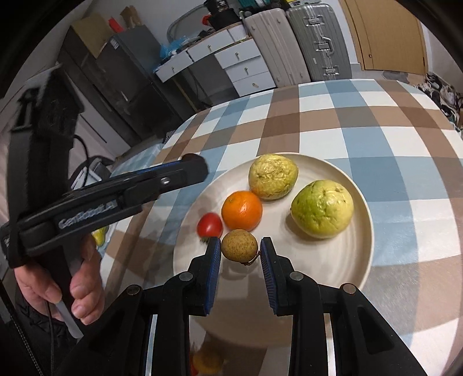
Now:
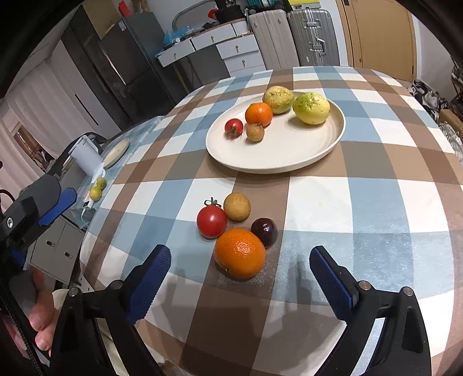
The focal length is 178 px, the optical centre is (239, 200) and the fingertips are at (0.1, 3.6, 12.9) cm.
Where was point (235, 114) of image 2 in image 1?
[217, 192]
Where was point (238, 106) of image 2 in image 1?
[220, 180]
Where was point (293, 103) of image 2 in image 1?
[292, 207]
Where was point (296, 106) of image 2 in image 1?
[297, 215]
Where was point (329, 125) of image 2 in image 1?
[348, 234]
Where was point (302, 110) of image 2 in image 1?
[306, 225]
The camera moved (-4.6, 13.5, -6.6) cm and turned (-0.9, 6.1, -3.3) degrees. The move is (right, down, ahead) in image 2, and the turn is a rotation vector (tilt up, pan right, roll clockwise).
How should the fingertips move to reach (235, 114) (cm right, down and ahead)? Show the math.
Match in image 1: (217, 192)
Lens distortion: too large to triangulate
Depth ≈ 29.1 cm
Right of the camera ≈ -0.7 cm
Down from the camera ≈ -15.4 cm
From the fingertips = (right, down, depth) − fingertips = (-0.7, -15.4, 29.1) − (0.1, 3.6, 12.9) = (-0.8, -19.0, 16.2) cm
Between the fingers? no
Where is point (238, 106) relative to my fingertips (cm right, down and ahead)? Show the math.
Match in image 1: (220, 180)
Lens distortion: too large to triangulate
Depth ≈ 29.0 cm
Right of the camera ≈ -0.2 cm
Down from the camera ≈ -16.9 cm
From the fingertips = (right, down, depth) − fingertips = (-0.2, -16.9, 29.0) − (0.1, 3.6, 12.9) = (-0.3, -20.5, 16.1) cm
Between the fingers? no
